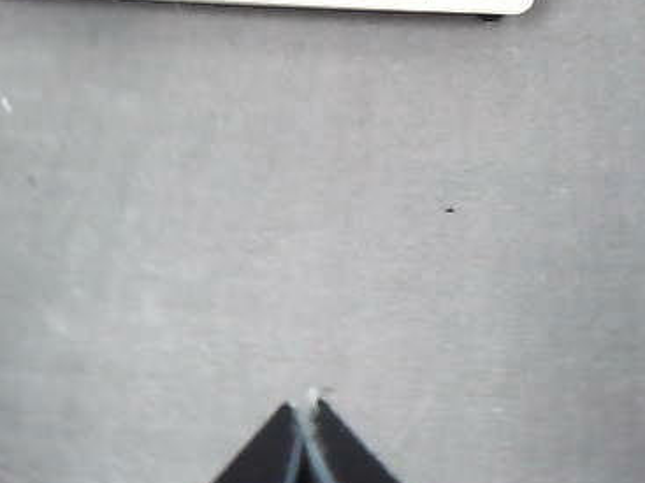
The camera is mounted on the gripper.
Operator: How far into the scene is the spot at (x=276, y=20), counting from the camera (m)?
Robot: 0.53 metres
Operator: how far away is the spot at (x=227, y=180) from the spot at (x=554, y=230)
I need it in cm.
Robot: 19 centimetres
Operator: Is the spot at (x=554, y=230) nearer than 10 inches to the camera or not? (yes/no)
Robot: no
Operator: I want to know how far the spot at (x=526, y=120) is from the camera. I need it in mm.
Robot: 486 millimetres
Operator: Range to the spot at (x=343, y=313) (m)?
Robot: 0.43 metres
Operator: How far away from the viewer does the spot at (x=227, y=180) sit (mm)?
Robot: 471 millimetres
